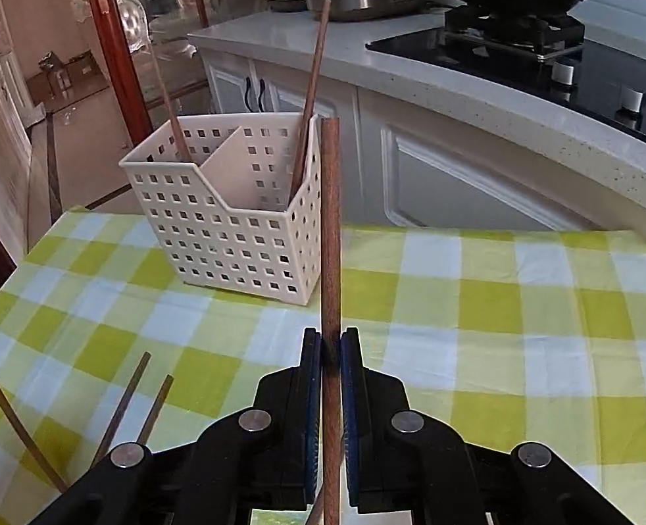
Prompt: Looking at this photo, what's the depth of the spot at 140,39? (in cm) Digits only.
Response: 114.8

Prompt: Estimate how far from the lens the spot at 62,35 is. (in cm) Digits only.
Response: 406.5

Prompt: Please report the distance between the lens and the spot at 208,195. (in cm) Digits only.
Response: 29.4

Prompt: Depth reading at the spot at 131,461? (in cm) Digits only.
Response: 6.6

